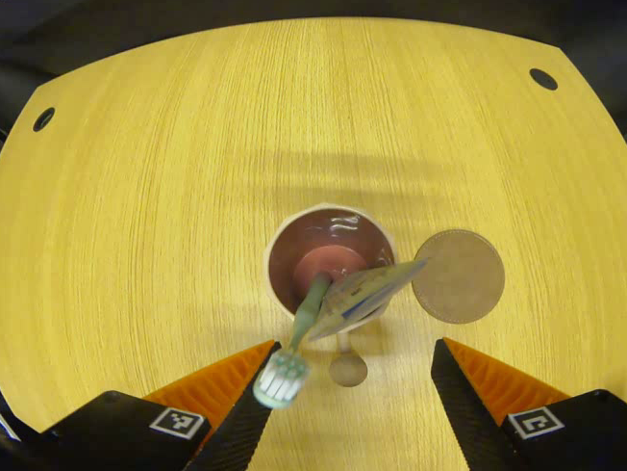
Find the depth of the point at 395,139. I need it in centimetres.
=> It's roughly 33.5 centimetres from the lens.
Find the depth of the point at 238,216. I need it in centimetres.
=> It's roughly 31.3 centimetres from the lens.
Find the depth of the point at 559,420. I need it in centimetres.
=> It's roughly 5.3 centimetres from the lens.
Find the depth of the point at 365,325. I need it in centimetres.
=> It's roughly 28.0 centimetres from the lens.
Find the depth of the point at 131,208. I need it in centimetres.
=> It's roughly 31.8 centimetres from the lens.
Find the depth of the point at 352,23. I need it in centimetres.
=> It's roughly 39.4 centimetres from the lens.
